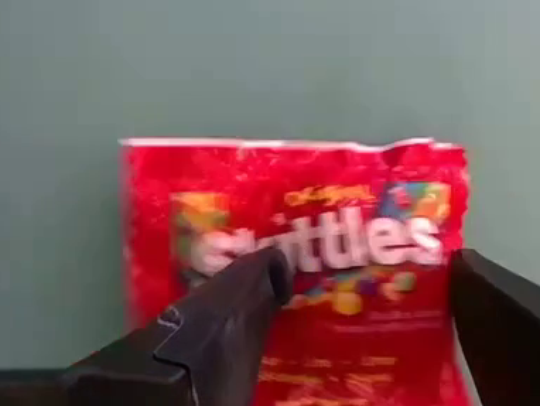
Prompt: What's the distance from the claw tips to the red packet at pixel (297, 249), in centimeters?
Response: 2.4

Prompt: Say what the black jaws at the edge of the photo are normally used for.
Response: gripping and picking up objects

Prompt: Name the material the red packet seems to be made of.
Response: thin plastic film

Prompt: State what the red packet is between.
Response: the two black gripper jaws

